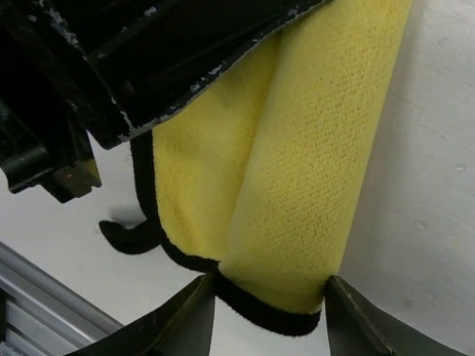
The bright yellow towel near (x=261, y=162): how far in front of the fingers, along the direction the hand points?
About 1.0 in
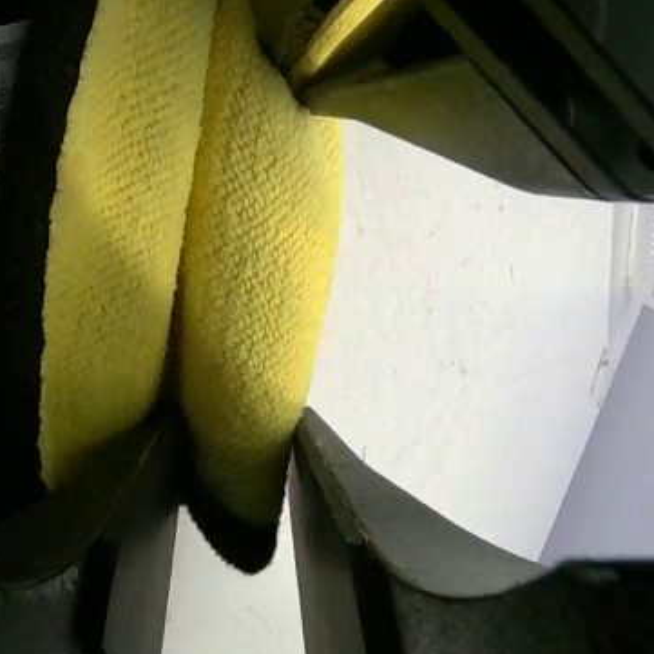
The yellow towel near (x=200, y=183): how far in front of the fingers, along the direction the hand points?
About 0.7 in
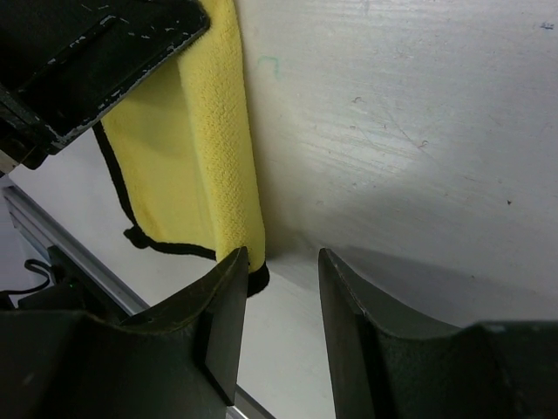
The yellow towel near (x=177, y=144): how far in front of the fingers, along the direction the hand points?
About 2.7 in
